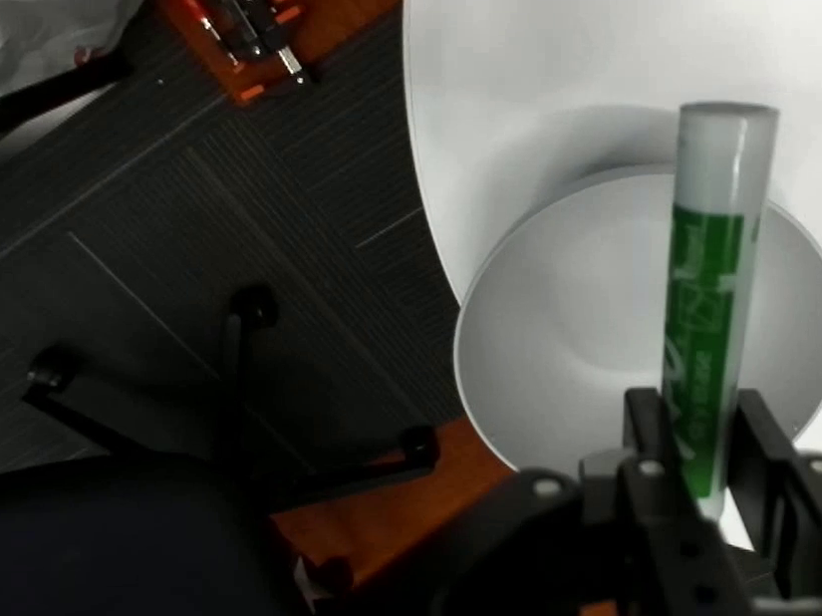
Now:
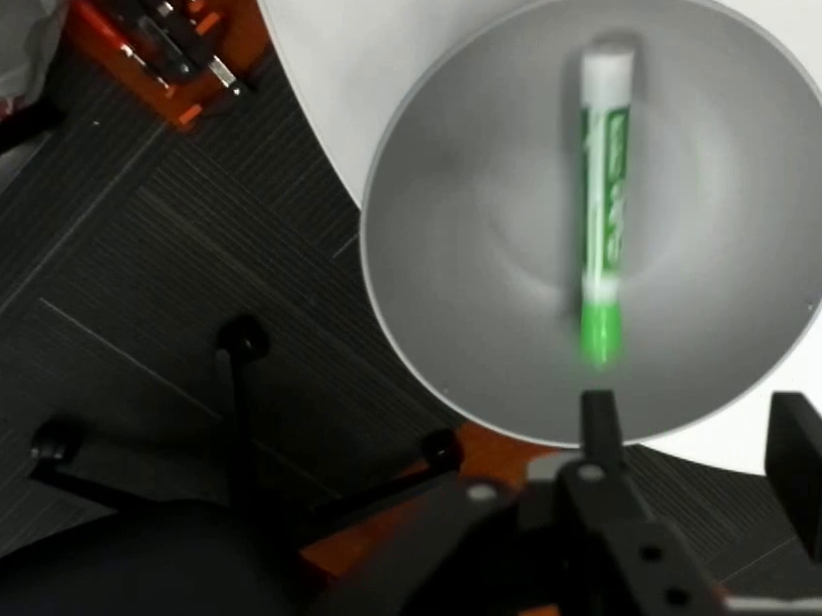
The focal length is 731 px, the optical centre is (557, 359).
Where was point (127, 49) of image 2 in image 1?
[205, 22]
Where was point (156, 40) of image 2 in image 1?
[235, 19]
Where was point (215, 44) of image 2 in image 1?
[289, 34]
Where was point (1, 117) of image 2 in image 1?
[77, 63]
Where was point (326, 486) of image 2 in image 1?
[302, 459]
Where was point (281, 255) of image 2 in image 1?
[307, 236]
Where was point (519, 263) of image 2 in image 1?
[565, 336]
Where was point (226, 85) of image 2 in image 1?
[291, 72]
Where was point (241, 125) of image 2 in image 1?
[296, 110]
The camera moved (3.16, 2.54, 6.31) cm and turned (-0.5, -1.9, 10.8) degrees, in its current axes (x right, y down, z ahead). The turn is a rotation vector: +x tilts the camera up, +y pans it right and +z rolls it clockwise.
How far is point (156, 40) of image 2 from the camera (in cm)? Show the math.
Match in image 1: (235, 19)
Lens distortion: small
With the camera's turn undone = (235, 19) rotated by (0.5, 1.9, -10.8) degrees = (205, 80)
Disparity in x = 205 - 156 = 49 px
Pixels from centre = 205 - 557 = -352 px
Depth = (focal length * move right - pixels from centre * move ahead) / disparity = (731 * 3.16 - (-352) * 6.31) / 49 = (2309.96 - (-2221.12)) / 49 = 4531.08 / 49 = 92.5 cm
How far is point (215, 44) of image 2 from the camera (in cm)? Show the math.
Match in image 1: (289, 34)
Lens distortion: small
With the camera's turn undone = (289, 34) rotated by (0.5, 1.9, -10.8) degrees = (259, 84)
Disparity in x = 259 - 215 = 44 px
Pixels from centre = 259 - 557 = -298 px
Depth = (focal length * move right - pixels from centre * move ahead) / disparity = (731 * 3.16 - (-298) * 6.31) / 44 = (2309.96 - (-1880.38)) / 44 = 4190.34 / 44 = 95.2 cm
